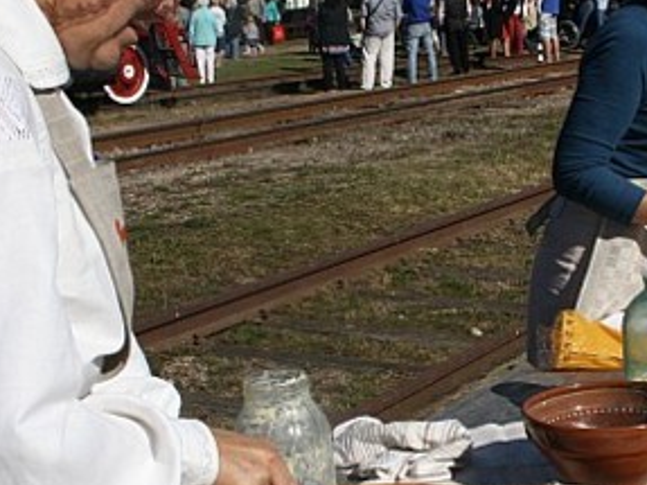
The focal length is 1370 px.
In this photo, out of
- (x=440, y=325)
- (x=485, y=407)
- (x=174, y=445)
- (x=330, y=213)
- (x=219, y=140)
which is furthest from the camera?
(x=219, y=140)

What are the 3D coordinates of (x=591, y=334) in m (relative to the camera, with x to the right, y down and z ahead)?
(0.65, 0.23, 3.30)

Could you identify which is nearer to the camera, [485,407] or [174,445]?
[174,445]

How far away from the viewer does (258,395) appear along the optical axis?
2.44m

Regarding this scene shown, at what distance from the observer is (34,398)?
158cm

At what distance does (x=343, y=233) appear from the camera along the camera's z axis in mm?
9965

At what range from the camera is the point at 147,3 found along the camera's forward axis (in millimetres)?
1992

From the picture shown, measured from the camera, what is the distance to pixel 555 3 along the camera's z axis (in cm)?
2717

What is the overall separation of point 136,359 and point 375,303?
5.84 metres

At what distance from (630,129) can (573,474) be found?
4.42ft

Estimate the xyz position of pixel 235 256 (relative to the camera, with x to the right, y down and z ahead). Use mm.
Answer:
(-575, 93, 9268)

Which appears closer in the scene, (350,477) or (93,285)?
(93,285)

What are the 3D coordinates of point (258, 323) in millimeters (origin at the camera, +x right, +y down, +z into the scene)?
(-343, 436, 7411)

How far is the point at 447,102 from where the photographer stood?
19.1 metres

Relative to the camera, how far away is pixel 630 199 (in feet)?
11.0

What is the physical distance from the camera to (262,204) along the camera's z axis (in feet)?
36.8

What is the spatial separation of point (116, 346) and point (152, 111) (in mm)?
17902

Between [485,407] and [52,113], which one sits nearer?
[52,113]

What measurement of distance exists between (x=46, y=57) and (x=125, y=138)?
14219 millimetres

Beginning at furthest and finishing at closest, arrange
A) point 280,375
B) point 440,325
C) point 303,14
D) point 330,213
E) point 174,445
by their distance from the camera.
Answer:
point 303,14 > point 330,213 > point 440,325 > point 280,375 > point 174,445

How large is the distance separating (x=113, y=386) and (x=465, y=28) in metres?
24.1

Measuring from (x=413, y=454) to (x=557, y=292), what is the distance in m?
0.99

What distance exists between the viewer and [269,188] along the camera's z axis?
12029 millimetres
